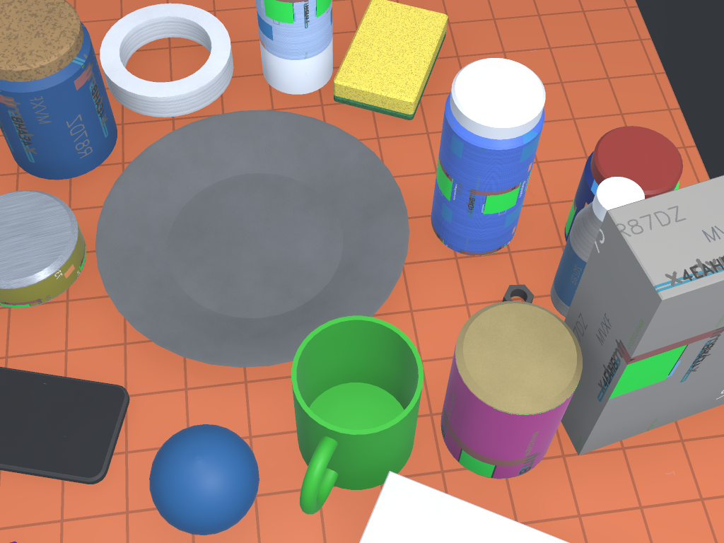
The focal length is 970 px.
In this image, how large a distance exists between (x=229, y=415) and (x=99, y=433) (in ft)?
0.281

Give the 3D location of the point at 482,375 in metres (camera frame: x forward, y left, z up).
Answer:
(0.555, -0.069, -0.059)

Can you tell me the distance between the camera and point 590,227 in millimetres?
625

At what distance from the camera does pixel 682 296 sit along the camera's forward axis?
0.481 metres

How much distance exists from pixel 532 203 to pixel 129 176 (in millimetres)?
311

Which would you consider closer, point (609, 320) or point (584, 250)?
point (609, 320)

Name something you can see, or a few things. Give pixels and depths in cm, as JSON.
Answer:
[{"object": "mug", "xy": [354, 394], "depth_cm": 66.4}, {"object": "ball", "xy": [203, 479], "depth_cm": 56.7}]

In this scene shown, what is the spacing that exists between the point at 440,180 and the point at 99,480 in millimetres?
305

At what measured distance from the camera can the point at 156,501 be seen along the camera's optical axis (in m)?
0.581

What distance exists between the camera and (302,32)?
758 mm

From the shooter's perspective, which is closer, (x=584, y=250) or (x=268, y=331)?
(x=584, y=250)

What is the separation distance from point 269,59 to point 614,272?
0.387 meters

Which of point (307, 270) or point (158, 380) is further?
point (307, 270)

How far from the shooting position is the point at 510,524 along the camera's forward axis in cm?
58.2

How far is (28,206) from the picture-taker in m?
0.706

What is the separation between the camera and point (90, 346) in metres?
0.685

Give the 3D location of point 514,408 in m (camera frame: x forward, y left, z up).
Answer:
(0.547, -0.085, -0.077)

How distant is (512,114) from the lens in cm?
61.0
